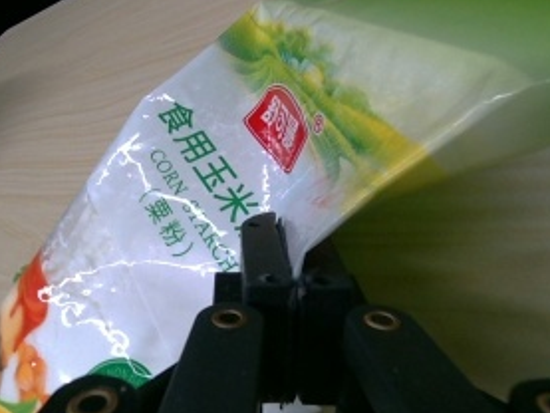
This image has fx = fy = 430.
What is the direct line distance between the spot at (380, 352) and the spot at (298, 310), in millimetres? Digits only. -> 19
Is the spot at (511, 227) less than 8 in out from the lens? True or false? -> True.
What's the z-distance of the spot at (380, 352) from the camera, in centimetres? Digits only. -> 6.3
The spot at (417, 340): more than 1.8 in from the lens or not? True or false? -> True.
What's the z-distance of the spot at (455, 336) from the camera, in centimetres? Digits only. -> 12.2
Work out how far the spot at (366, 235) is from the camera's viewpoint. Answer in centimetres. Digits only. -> 14.4
